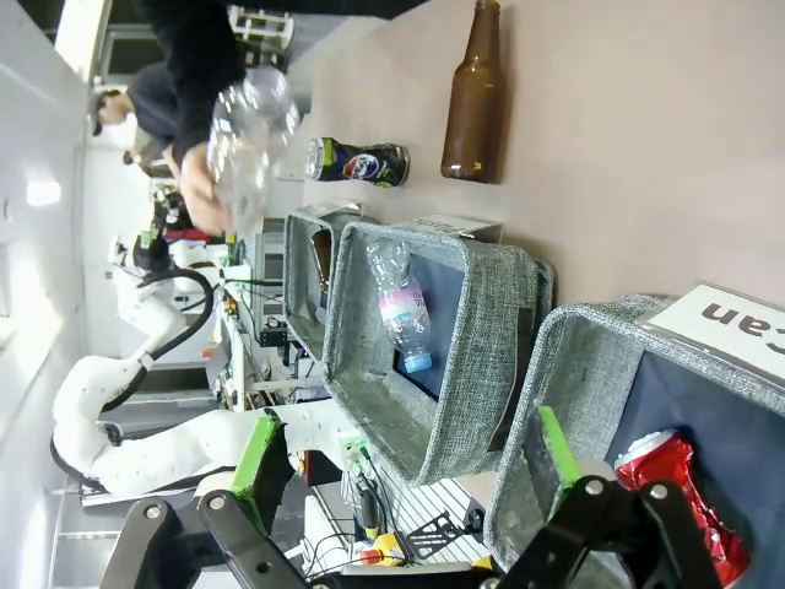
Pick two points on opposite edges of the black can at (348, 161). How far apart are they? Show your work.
Physical size ≈ 13.6 cm
Edges: (307, 158), (409, 167)
Apparent size = √((409 − 307)² + (167 − 158)²) = 102 px
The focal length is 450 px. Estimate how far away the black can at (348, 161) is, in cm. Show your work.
Depth = focal length × physical size ÷ apparent size = 450 × 13.6 ÷ 102 = 60.0 cm
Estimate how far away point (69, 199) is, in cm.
377.3
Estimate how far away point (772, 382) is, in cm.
14.8
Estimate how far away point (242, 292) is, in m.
2.298
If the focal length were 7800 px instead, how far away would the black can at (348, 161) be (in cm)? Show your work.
Depth = focal length × physical size ÷ apparent size = 7800 × 13.6 ÷ 102 = 1040.0 cm
